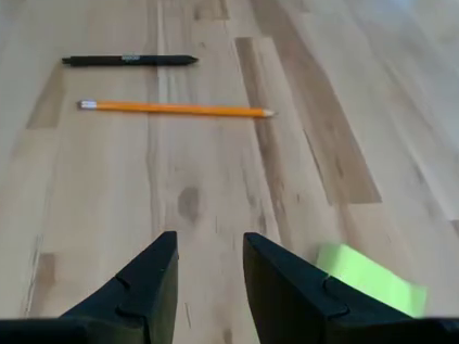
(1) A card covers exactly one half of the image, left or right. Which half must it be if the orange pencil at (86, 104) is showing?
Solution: right
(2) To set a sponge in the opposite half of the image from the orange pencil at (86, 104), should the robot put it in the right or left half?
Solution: right
